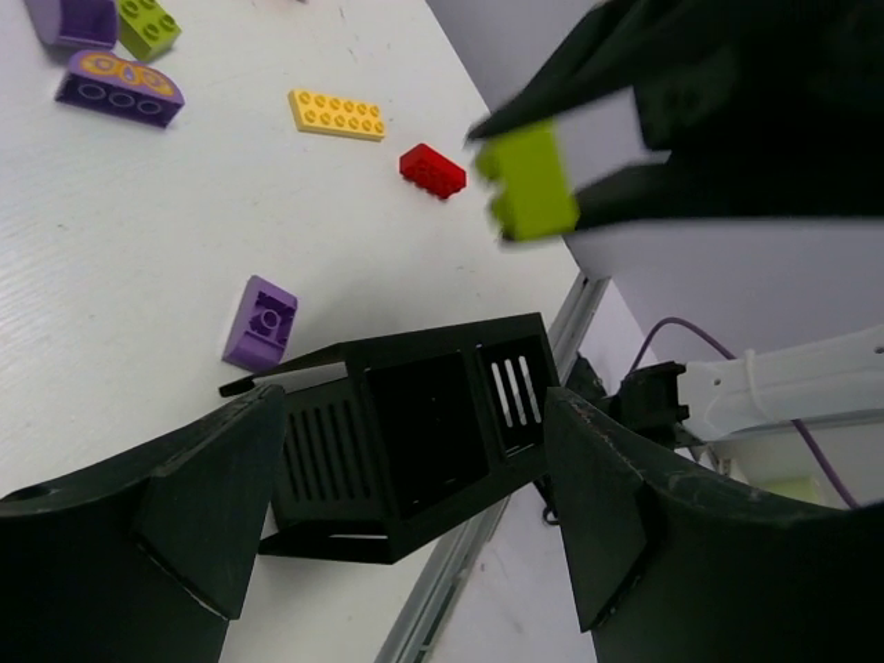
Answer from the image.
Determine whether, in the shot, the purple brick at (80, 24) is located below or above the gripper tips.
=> above
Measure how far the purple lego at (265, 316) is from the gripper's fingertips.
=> approx 10 in
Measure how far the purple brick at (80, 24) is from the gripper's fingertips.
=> approx 12 in
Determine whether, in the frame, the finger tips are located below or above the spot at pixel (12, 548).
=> above
